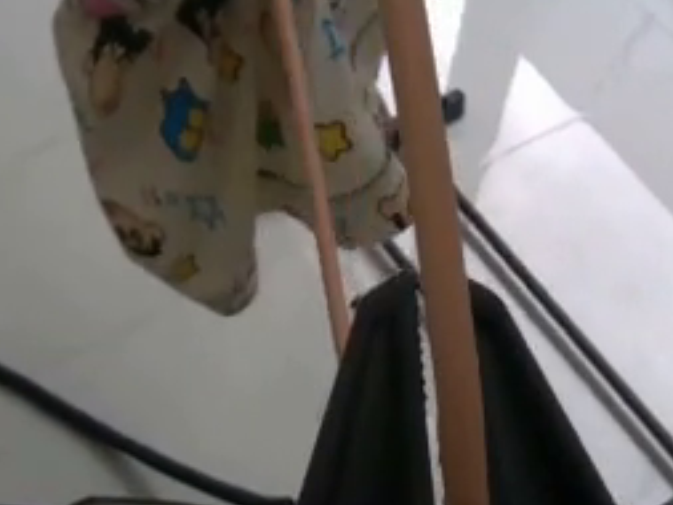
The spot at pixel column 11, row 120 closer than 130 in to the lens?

Yep.

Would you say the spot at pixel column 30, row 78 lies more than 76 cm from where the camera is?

Yep.

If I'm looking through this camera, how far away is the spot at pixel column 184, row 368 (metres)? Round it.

About 1.18 m.

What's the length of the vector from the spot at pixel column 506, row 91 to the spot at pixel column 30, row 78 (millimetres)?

About 794 mm.

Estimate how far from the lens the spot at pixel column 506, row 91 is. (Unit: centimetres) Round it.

About 148 cm.

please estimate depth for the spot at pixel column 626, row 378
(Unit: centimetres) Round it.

About 121 cm.

